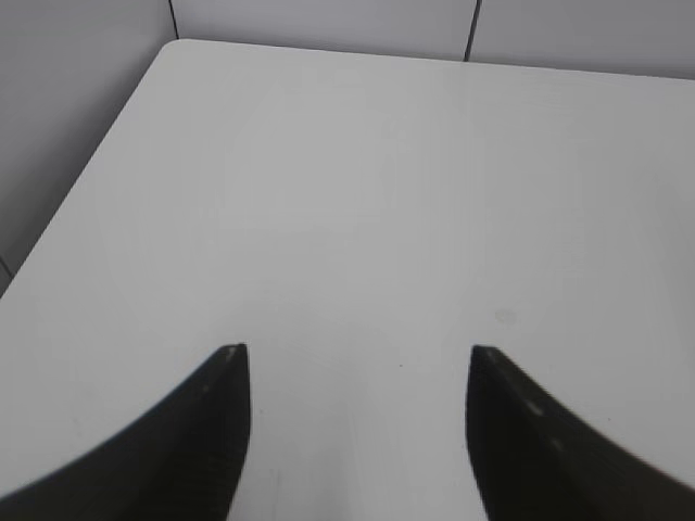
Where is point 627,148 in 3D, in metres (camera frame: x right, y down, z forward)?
(0.280, -0.099, 0.545)

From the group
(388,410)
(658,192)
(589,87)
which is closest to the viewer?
(388,410)

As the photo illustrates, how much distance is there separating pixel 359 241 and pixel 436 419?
160 mm

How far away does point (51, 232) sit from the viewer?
42.0cm

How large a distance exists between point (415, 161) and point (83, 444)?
0.358m

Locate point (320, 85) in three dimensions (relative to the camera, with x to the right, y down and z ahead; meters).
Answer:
(-0.034, -0.181, 0.603)

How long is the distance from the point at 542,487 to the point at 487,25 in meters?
0.636

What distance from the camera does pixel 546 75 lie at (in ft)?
2.112

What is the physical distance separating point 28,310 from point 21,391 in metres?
0.063

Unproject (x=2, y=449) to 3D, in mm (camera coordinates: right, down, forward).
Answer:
(-195, 115, 301)

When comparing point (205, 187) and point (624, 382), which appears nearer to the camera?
point (624, 382)

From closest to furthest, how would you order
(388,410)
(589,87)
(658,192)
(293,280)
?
(388,410) → (293,280) → (658,192) → (589,87)

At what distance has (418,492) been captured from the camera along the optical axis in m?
0.300

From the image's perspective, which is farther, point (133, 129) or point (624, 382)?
point (133, 129)

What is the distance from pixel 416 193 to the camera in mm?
481

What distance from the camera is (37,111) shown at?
471 mm

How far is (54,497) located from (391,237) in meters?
0.383

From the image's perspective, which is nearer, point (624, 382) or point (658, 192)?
point (624, 382)

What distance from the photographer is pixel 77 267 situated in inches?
15.64

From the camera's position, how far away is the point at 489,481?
0.335 feet

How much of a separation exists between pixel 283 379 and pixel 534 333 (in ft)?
0.590

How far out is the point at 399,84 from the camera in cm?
61.5

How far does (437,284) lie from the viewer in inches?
16.07
